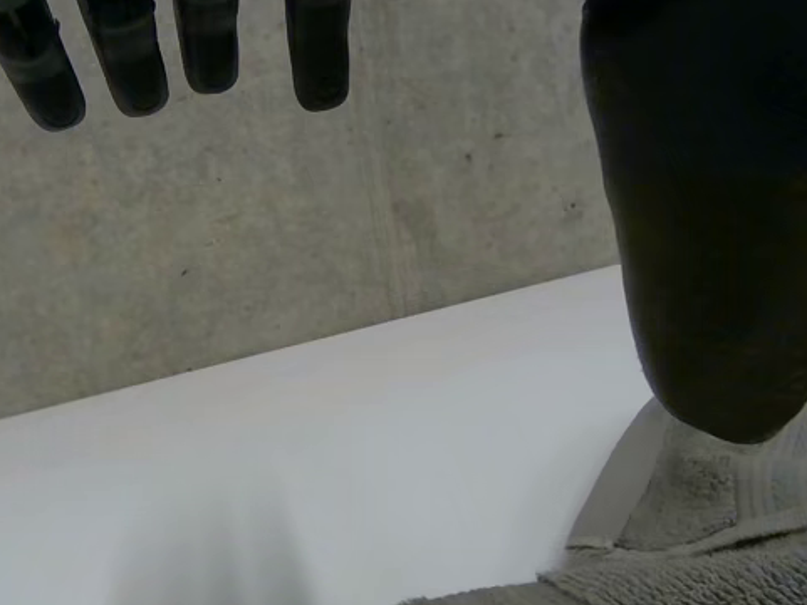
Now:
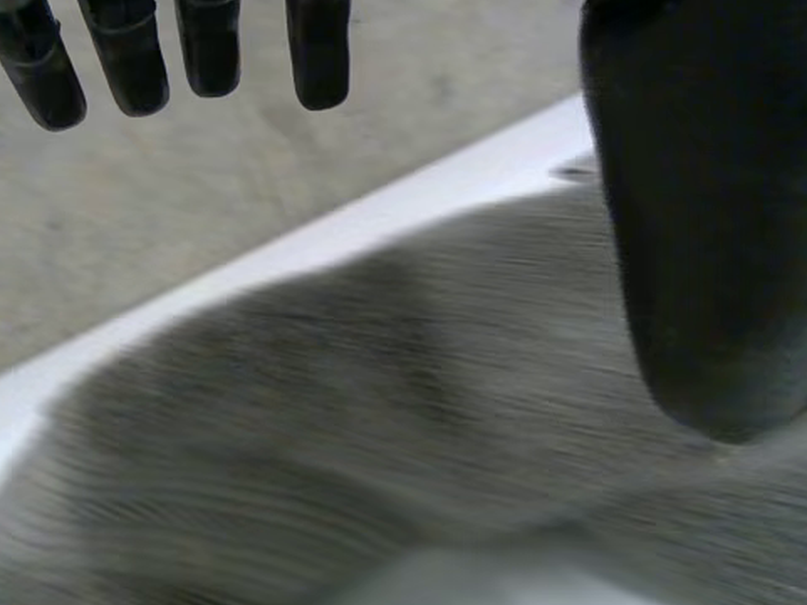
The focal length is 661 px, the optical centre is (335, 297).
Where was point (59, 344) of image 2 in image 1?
[164, 376]
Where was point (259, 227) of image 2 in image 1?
[365, 309]
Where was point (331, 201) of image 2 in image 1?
[439, 299]
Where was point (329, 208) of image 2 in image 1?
[436, 304]
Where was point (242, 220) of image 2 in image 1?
[351, 299]
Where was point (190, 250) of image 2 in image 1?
[298, 317]
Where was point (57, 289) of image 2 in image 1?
[174, 327]
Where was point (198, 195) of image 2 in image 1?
[317, 269]
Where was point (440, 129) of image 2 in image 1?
[562, 250]
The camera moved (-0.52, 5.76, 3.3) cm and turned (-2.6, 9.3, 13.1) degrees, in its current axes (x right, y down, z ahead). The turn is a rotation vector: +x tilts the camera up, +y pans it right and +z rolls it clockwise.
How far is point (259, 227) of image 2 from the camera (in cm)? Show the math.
Match in image 1: (365, 309)
Lens distortion: small
Without the rotation = (365, 309) rotated by (2.6, -9.3, -13.1) degrees = (257, 284)
Disparity in y = 284 - 227 = 57 px
Pixels from centre = 284 - 297 = -13 px
Depth = (focal length · move down - pixels from centre · move ahead) / disparity = (661 · 5.76 - (-13) · 3.3) / 57 = (3807.36 - (-42.9)) / 57 = 3850.26 / 57 = 67.5 cm
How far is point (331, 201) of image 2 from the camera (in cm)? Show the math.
Match in image 1: (439, 299)
Lens distortion: small
Without the rotation = (439, 299) rotated by (2.6, -9.3, -13.1) degrees = (326, 258)
Disparity in y = 258 - 201 = 57 px
Pixels from centre = 258 - 297 = -39 px
Depth = (focal length · move down - pixels from centre · move ahead) / disparity = (661 · 5.76 - (-39) · 3.3) / 57 = (3807.36 - (-128.7)) / 57 = 3936.06 / 57 = 69.1 cm
